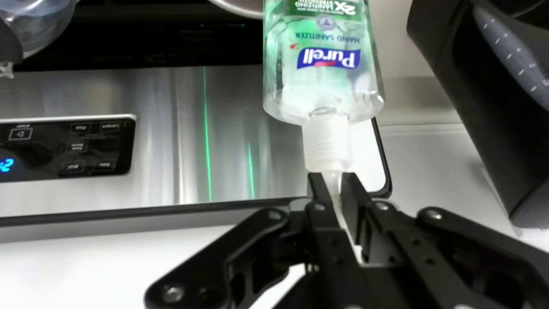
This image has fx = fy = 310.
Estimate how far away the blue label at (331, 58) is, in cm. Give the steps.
Physical span ≈ 3.6 cm
Edge pixels: (297, 58), (360, 58)
Span in the image = 360 - 297 = 63 px
Depth = focal length × physical span / span in the image = 310 × 3.6 / 63 = 17.7 cm
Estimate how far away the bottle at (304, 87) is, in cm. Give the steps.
Physical span ≈ 7.1 cm
Edge pixels: (263, 87), (381, 87)
Span in the image = 381 - 263 = 118 px
Depth = focal length × physical span / span in the image = 310 × 7.1 / 118 = 18.7 cm
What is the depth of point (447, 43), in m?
0.398
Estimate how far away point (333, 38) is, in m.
0.179
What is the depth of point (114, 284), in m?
0.354
